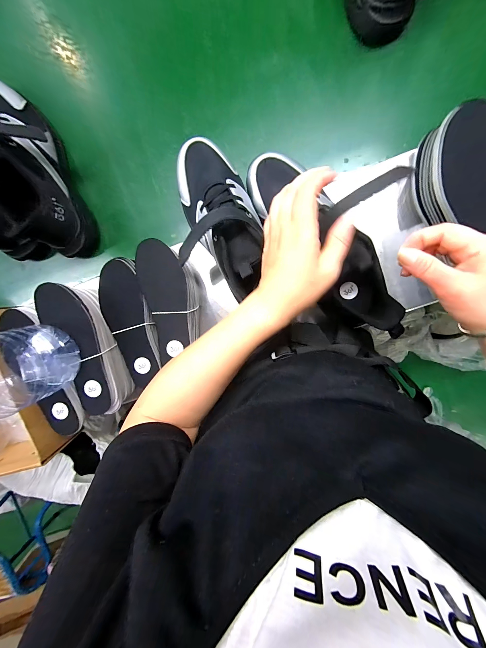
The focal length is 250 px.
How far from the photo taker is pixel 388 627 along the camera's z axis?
3.85 inches

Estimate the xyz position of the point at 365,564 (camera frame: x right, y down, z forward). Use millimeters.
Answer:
(60, 117, 120)

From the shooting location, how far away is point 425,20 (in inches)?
14.44

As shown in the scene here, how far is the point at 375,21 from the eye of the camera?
35.2 cm

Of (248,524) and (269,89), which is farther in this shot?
(269,89)

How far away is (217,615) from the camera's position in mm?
114

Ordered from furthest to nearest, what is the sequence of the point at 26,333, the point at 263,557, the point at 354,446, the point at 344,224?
the point at 26,333 → the point at 344,224 → the point at 354,446 → the point at 263,557

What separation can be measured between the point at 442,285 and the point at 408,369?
125.6 centimetres

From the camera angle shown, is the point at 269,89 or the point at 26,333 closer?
the point at 26,333

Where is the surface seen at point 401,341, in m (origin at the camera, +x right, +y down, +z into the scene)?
(0.629, 0.068, 0.978)

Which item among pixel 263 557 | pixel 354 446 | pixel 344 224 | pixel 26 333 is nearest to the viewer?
pixel 263 557

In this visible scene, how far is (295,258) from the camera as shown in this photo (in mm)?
209

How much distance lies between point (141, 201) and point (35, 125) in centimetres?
18.8

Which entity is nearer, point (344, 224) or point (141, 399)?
point (344, 224)

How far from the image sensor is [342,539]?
0.13 meters

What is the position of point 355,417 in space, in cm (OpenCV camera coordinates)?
(8.8, 7.3, 19.2)

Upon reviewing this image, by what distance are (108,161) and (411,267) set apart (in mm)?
490

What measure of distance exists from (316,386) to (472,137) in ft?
1.34

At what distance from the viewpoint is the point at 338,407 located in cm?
20.6

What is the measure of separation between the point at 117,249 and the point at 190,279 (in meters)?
0.18

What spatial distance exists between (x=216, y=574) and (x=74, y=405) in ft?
1.17

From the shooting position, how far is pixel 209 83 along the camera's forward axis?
39.6cm

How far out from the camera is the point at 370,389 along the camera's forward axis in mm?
227
